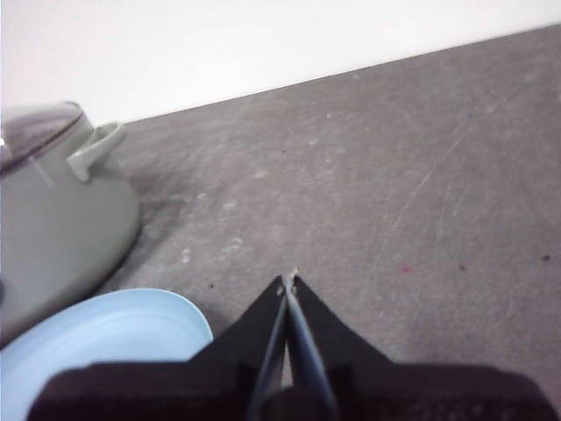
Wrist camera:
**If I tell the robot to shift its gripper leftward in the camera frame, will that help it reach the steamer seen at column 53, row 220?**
Yes.

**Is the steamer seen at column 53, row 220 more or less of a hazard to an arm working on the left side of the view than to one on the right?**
More.

